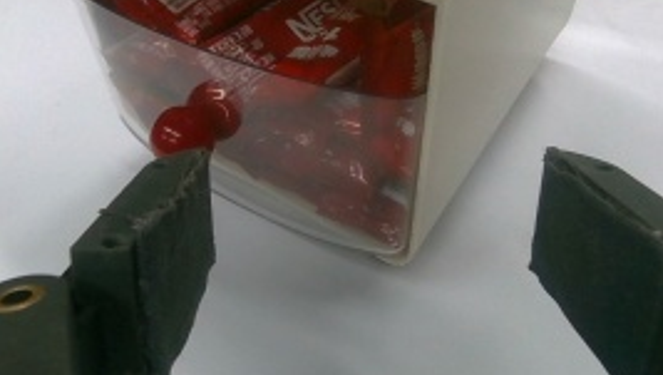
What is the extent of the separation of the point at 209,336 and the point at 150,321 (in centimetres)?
10.1

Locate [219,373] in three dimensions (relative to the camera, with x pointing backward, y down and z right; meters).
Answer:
(-0.160, 0.054, -0.032)

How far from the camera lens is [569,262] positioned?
8.9cm

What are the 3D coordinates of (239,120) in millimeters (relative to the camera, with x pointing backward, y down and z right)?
(-153, -19, -26)

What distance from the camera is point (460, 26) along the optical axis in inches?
4.37

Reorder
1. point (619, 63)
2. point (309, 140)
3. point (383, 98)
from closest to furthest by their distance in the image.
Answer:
1. point (383, 98)
2. point (309, 140)
3. point (619, 63)

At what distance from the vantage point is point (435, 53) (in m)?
0.106

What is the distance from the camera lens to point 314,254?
0.610 ft

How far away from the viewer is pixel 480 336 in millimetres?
165

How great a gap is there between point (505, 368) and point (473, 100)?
7.7 cm

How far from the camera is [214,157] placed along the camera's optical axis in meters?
0.170

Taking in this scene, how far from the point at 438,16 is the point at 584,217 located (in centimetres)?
4.4

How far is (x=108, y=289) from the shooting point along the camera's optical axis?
0.224ft

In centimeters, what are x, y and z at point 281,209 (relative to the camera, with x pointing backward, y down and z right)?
(-17.1, 0.7, -1.6)

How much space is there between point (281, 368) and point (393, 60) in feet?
0.305

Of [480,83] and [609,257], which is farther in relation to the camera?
[480,83]

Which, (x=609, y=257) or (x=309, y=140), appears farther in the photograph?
(x=309, y=140)

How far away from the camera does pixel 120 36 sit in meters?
0.162

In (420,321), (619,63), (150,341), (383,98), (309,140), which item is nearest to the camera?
(150,341)

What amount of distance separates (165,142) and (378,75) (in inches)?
2.28

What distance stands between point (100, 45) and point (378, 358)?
133 mm

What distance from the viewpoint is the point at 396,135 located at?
0.424 feet

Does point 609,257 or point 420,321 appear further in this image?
point 420,321
